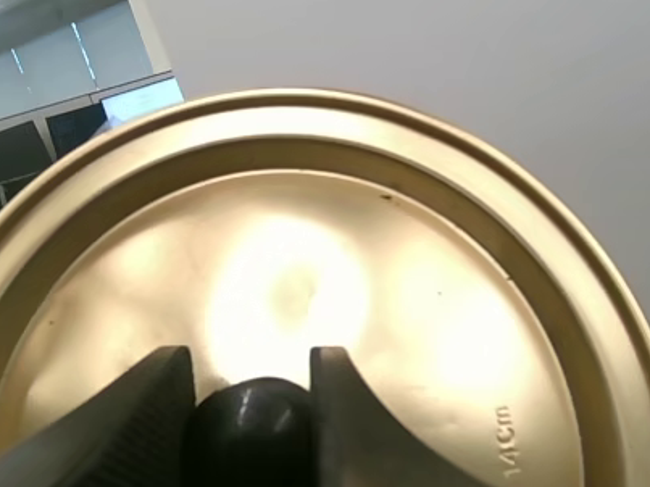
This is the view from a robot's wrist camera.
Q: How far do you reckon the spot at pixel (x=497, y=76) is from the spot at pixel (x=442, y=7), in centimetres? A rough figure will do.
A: Approximately 8 cm.
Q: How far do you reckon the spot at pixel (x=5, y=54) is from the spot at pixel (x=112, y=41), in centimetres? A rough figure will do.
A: Approximately 77 cm.
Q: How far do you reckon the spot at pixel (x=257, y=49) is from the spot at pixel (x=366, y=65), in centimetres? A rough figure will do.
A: Approximately 12 cm.
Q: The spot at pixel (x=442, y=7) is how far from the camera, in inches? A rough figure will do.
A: About 21 in from the camera.
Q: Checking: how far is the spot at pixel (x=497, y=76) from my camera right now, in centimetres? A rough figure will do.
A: Its depth is about 55 cm.
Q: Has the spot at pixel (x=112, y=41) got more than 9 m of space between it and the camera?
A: Nope
